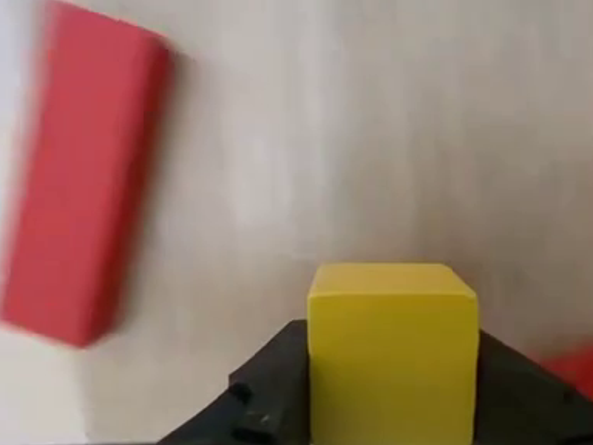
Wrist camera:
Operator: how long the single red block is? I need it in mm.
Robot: 75 millimetres
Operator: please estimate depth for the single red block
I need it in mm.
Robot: 112 millimetres
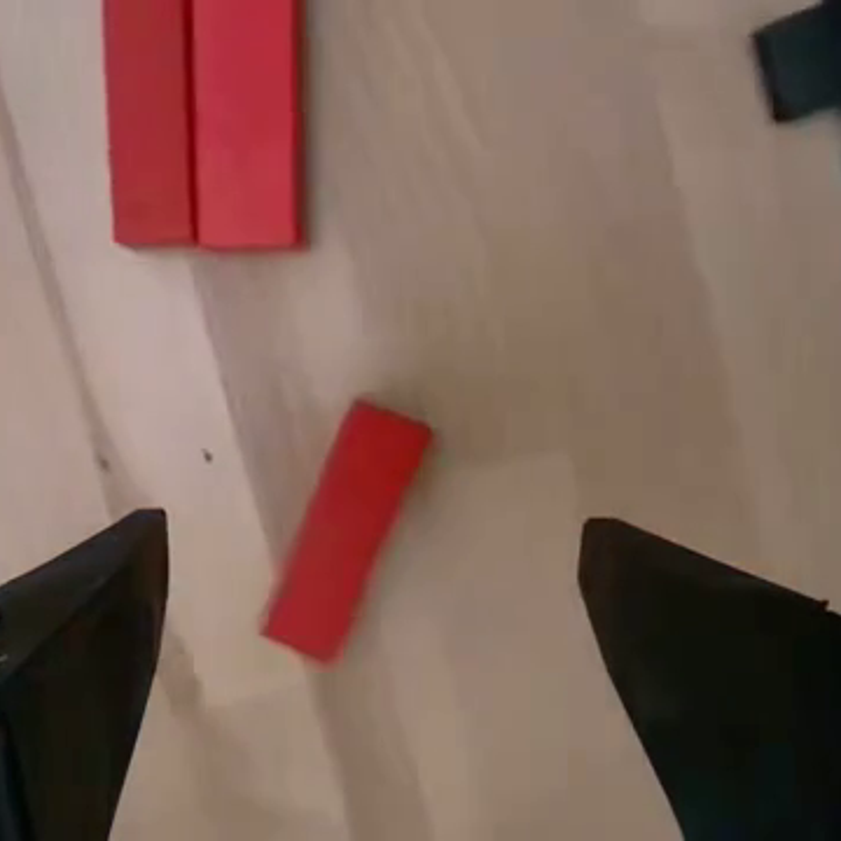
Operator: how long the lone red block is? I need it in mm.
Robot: 80 millimetres
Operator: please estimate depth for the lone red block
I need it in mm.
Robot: 223 millimetres
